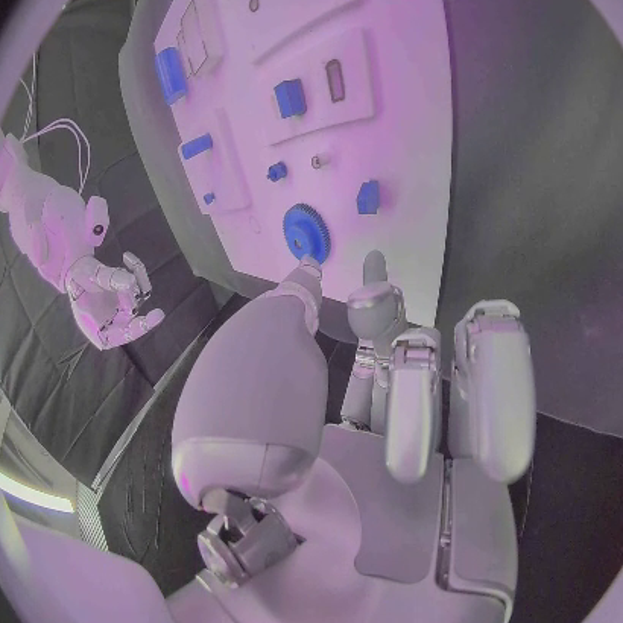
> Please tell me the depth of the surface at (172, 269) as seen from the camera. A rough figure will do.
~1.05 meters
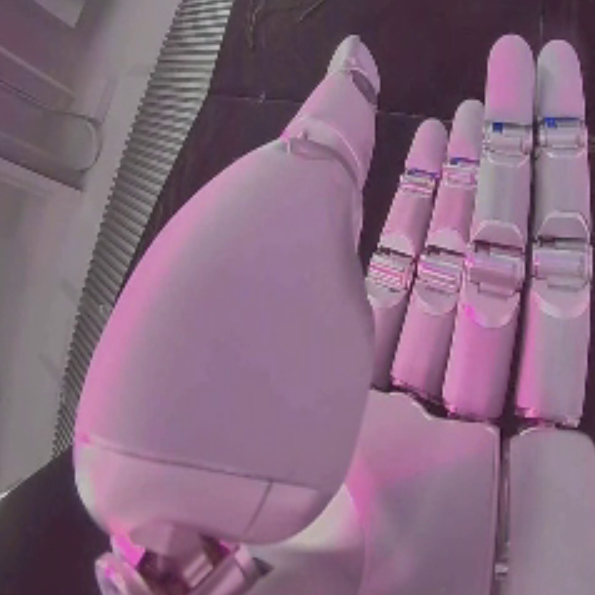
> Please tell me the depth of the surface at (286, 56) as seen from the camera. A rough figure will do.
~0.91 meters
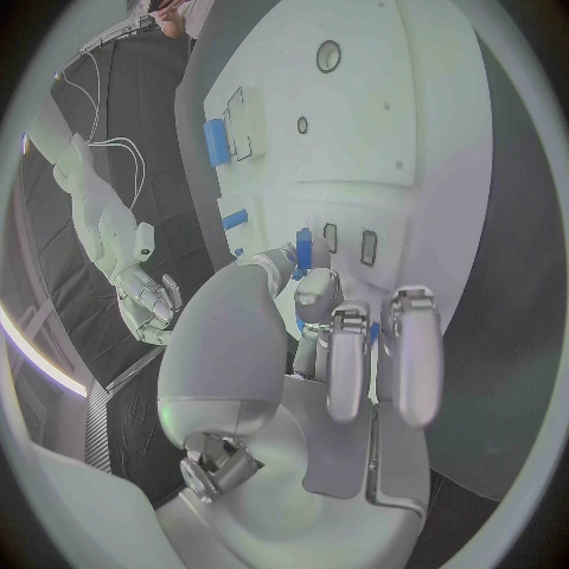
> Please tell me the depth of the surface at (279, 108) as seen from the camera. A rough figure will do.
~0.12 meters
